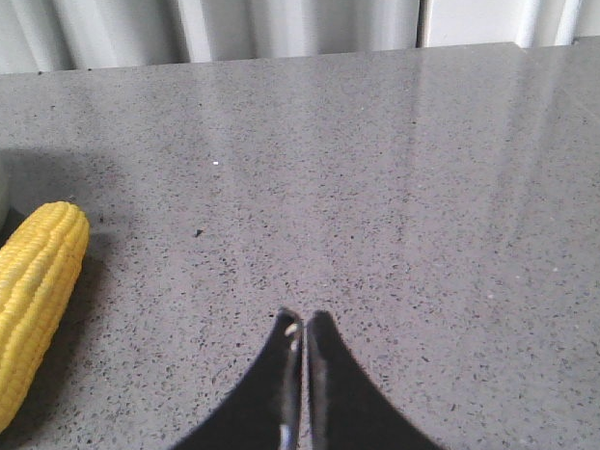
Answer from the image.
Determine whether pixel (529, 221) is positioned farther from the camera than pixel (172, 418).
yes
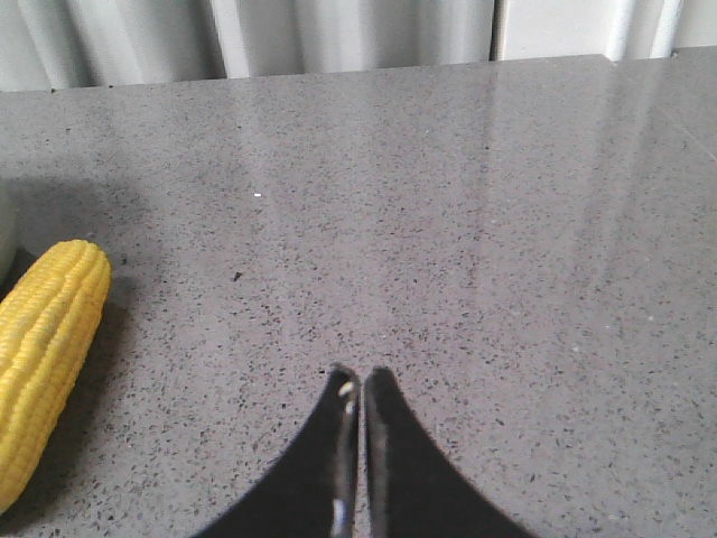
Determine whether pixel (365, 24) is positioned farther from the camera than pixel (8, 289).
yes
